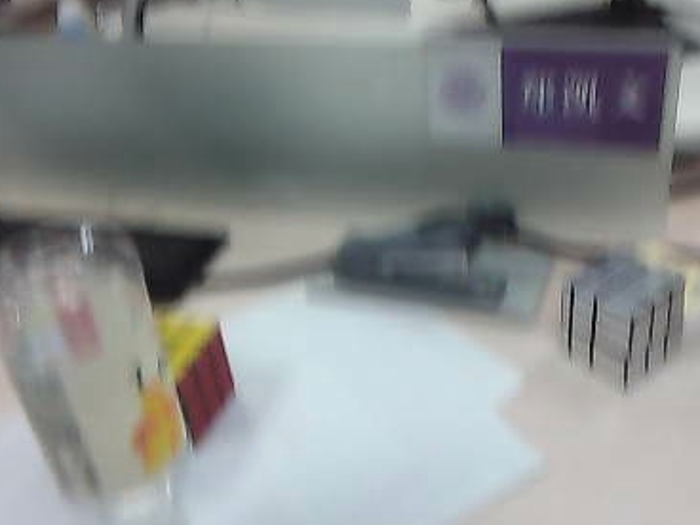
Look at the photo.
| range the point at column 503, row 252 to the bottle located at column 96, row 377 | 398 mm |
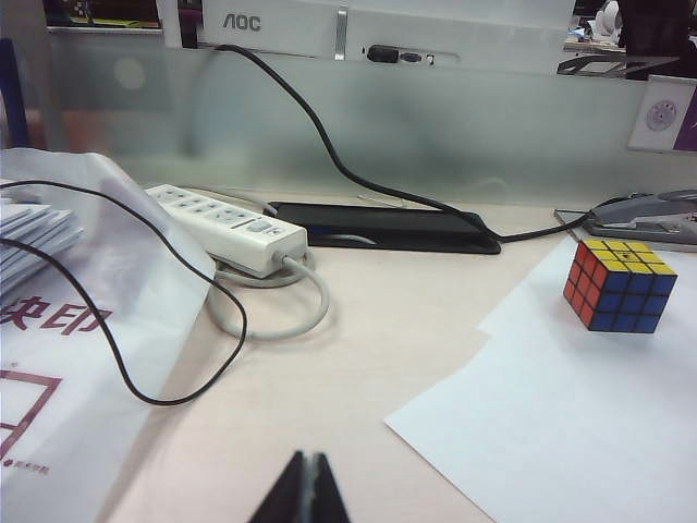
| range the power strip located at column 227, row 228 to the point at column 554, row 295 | 305 mm |
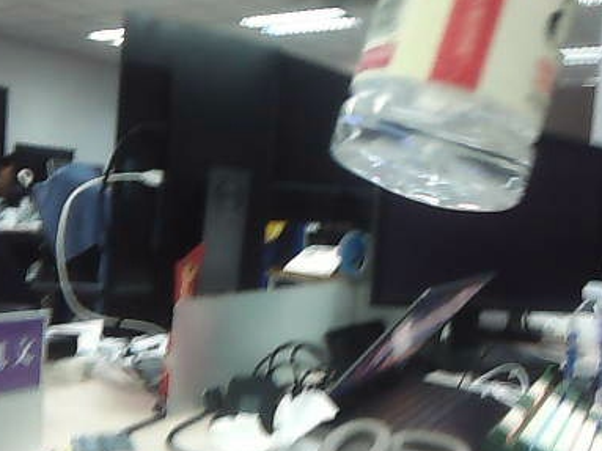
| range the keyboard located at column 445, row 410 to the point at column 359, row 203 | 569 mm |
